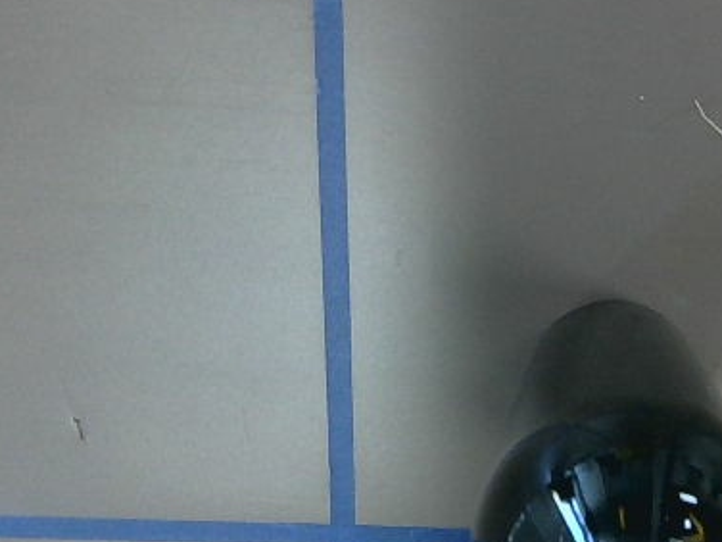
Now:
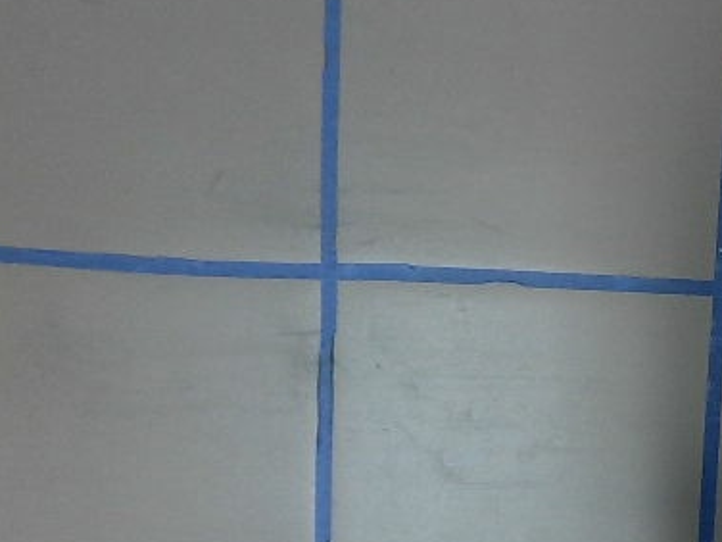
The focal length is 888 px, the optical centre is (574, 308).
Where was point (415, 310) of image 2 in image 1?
out of view
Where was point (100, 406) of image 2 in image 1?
out of view
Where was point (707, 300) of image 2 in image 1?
out of view
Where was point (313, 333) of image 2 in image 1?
out of view
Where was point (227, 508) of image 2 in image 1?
out of view
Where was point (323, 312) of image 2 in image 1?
out of view
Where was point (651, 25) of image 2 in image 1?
out of view
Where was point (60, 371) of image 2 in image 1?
out of view
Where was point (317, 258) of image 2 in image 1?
out of view
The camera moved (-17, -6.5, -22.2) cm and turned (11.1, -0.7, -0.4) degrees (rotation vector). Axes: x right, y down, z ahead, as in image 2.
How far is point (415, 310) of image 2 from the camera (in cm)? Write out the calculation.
Same point in image 1: out of view, so can't triangulate
Estimated depth ≈ 54.5 cm
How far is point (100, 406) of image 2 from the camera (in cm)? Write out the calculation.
Same point in image 1: out of view, so can't triangulate
Estimated depth ≈ 55.1 cm
